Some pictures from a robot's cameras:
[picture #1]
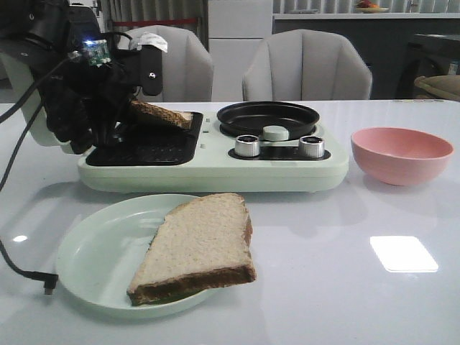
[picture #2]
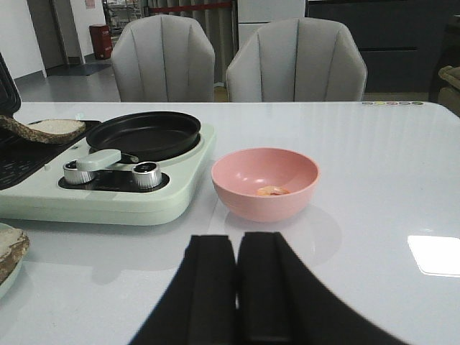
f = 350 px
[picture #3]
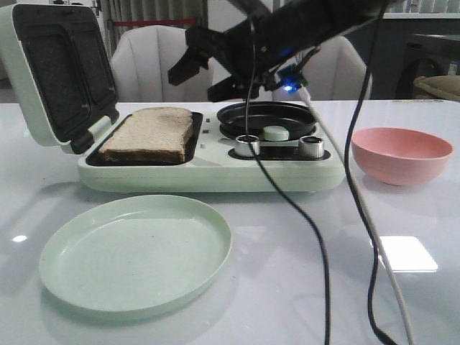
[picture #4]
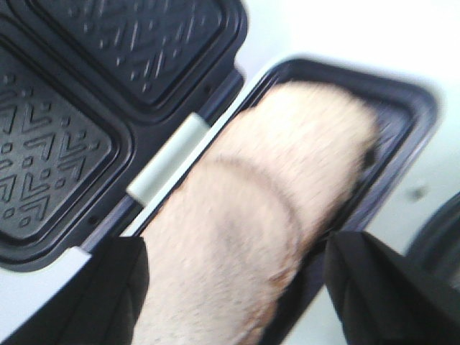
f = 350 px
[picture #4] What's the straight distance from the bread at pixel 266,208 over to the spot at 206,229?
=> Roughly 1.4 inches.
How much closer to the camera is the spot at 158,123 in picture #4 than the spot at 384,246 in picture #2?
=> 4.5 inches.
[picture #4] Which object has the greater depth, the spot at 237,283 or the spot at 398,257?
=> The spot at 237,283.
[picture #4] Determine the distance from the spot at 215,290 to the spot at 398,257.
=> Roughly 4.4 inches.
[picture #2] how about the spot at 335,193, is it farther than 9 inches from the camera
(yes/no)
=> Yes.
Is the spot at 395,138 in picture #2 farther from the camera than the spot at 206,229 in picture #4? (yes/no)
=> Yes.
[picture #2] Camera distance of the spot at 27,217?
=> Roughly 16.5 inches.
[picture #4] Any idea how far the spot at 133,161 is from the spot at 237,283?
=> Roughly 5.2 inches.
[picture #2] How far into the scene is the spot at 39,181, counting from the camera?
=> Roughly 16.9 inches.
